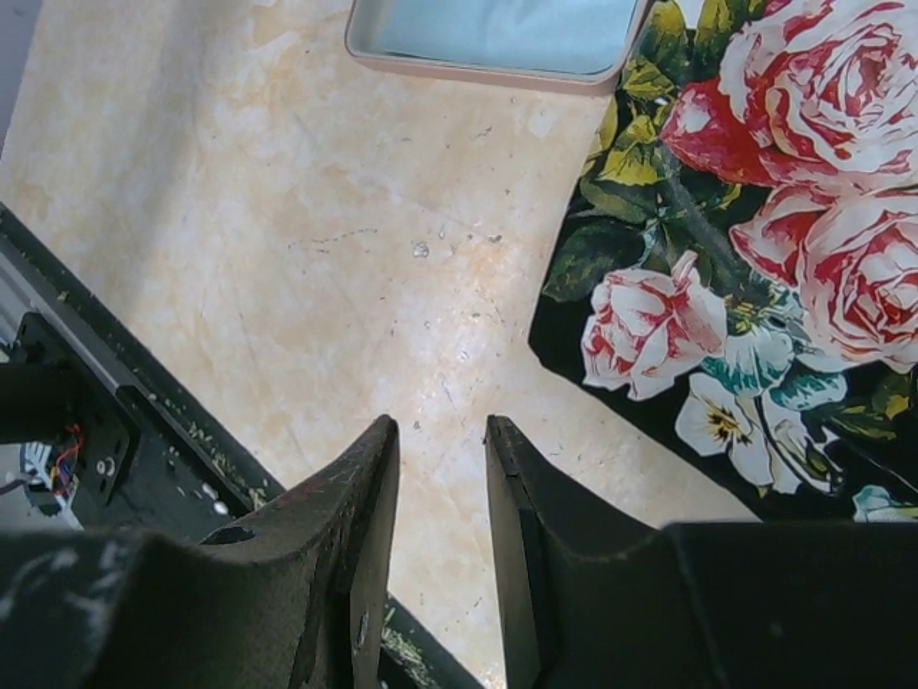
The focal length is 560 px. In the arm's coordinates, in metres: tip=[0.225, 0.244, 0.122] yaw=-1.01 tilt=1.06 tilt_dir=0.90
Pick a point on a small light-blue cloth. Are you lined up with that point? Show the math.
Small light-blue cloth: at (571, 36)
Going straight down, the gripper lands at: (578, 416)
Gap right in the image ≈ 0.003 m
Gap up in the image ≈ 0.169 m
Image right, in the arm's axes = (cos(yaw), sin(yaw)) = (cos(-1.01), sin(-1.01)) = (0.532, -0.847)
Image up, in the arm's axes = (-sin(yaw), cos(yaw)) = (0.847, 0.532)
Move = gap right * image right + gap up * image up = 0.003 * (0.532, -0.847) + 0.169 * (0.847, 0.532) = (0.145, 0.087) m
Goal = tip + move = (0.225, 0.244) + (0.145, 0.087) = (0.370, 0.331) m
Distance to move = sqrt(0.145^2 + 0.087^2) = 0.169 m
Lined up (within 0.02 m)? 0.169 >= 0.02, so no
